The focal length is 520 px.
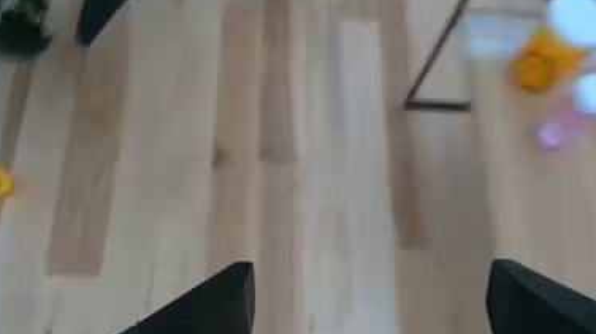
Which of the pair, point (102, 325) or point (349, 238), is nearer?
point (102, 325)

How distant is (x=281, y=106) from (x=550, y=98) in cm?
25.6

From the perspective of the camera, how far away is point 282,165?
1.656ft

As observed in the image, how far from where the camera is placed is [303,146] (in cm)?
51.6

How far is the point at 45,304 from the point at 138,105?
7.99 inches

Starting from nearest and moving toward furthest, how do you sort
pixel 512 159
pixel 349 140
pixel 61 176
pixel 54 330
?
pixel 512 159 < pixel 54 330 < pixel 61 176 < pixel 349 140

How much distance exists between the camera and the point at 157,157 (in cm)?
49.4

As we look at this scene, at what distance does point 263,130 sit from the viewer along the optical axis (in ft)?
1.703

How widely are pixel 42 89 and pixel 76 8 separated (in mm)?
103

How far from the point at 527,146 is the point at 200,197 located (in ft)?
0.935

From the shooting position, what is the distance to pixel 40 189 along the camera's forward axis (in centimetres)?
46.9

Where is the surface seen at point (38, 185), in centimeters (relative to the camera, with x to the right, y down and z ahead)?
(-23.2, 1.8, 47.1)

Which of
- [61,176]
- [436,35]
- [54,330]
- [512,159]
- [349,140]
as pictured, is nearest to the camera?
[512,159]

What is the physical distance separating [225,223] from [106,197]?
109mm

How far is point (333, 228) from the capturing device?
481 millimetres

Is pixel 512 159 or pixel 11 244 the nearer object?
pixel 512 159

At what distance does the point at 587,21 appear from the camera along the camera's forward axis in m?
0.336

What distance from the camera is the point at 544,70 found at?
1.220 feet

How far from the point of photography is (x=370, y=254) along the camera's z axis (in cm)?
47.4

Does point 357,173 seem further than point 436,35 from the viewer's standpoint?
No

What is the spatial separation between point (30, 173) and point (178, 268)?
0.162 metres

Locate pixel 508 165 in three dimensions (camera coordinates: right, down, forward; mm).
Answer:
(151, -1, 360)

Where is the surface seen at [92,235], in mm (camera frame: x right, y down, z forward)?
(-179, 60, 456)
